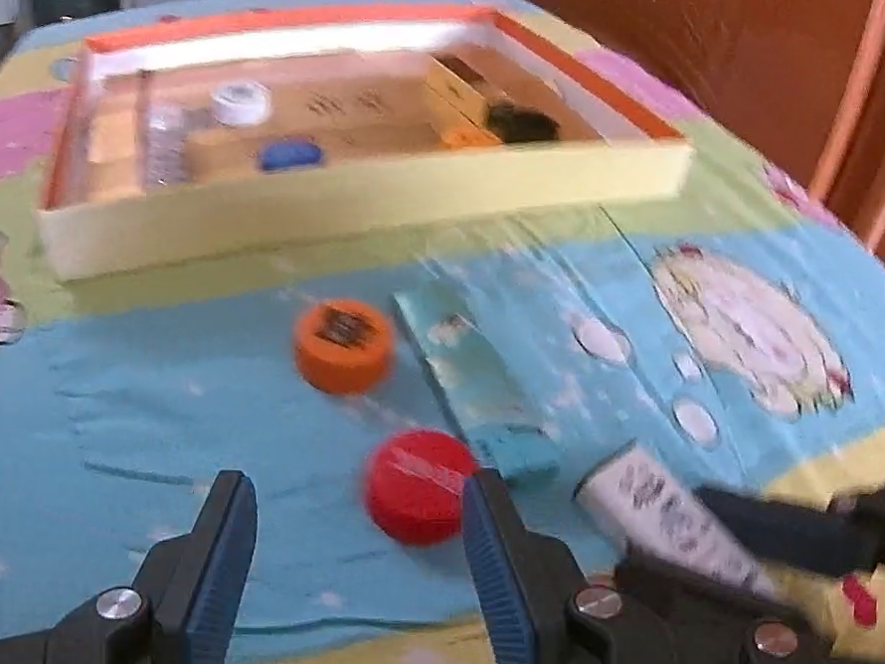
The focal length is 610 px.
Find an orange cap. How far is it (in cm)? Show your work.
Position in the image: (342, 343)
Edge pixels: (293, 348), (395, 348)
Span in the image = 395 - 293 = 102 px
Actual span ≈ 3.0 cm
Distance = focal length * actual span / span in the image = 610 * 3.0 / 102 = 17.9 cm
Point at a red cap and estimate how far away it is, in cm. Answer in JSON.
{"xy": [417, 497], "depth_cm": 14.6}
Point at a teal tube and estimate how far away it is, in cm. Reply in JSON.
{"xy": [474, 391], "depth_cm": 18.4}
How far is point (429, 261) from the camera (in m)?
0.231
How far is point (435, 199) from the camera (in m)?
0.242
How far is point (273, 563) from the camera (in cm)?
14.2
